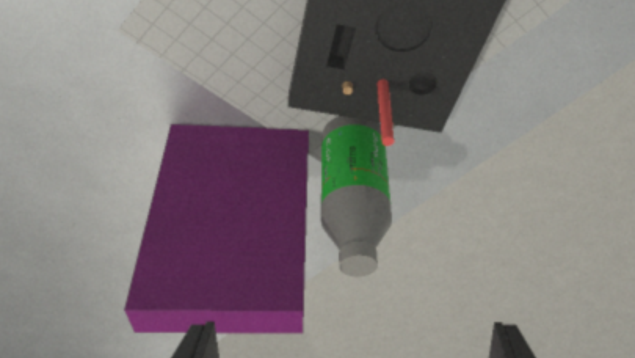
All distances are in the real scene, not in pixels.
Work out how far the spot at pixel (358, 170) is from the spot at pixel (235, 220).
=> 10.6 cm.
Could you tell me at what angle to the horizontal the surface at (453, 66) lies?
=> 0°.
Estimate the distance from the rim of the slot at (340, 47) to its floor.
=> 1.6 cm.
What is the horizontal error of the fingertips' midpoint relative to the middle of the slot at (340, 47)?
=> 14.0 cm.
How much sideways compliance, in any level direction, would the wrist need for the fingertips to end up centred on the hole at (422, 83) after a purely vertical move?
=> 18.6 cm.
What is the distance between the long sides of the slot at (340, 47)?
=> 1.5 cm.
